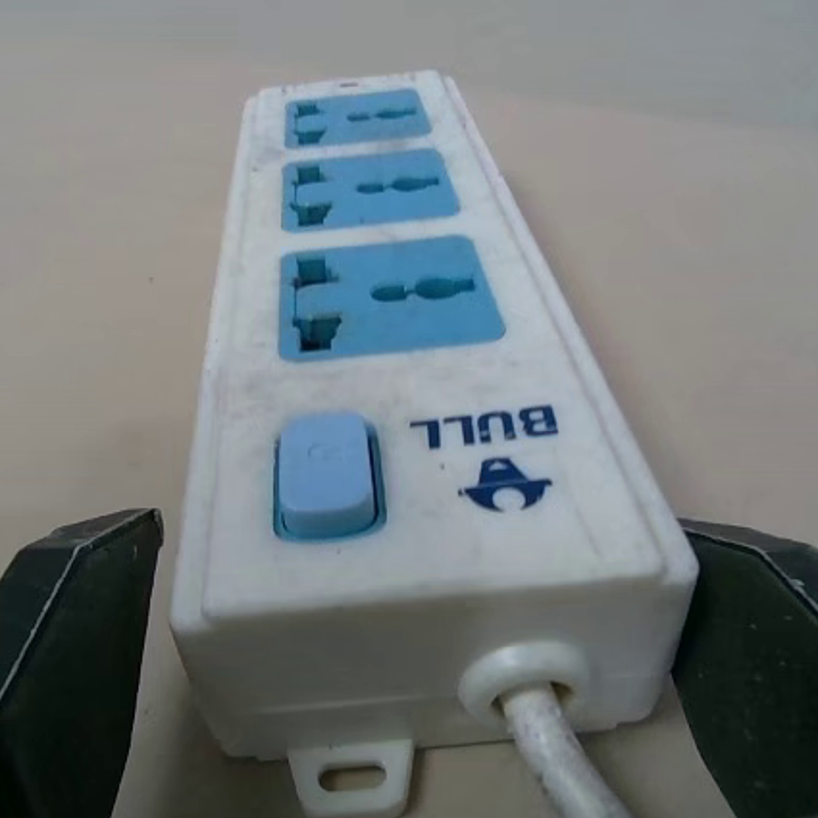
What is wider in real life, the blue switch or the charger?
Answer:
charger
i want the charger @ (430, 534) where the blue switch @ (328, 491) is. how far left/right, up/down and forward/back in camera terms? Measure in m. Count right and down and forward as positive.
Answer:
[-0.011, -0.005, 0.001]
